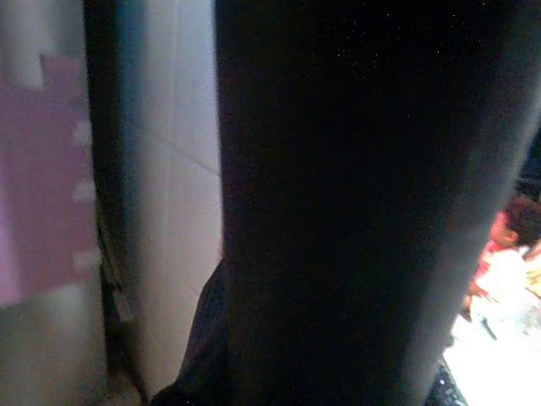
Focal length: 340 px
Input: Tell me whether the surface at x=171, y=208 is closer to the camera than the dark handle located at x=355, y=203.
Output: No.
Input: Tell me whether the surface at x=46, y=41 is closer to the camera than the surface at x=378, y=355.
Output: No.
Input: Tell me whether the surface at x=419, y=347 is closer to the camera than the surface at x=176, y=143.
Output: Yes.
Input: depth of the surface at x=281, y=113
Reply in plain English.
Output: In this image, the depth of the surface at x=281, y=113 is roughly 54 millimetres.
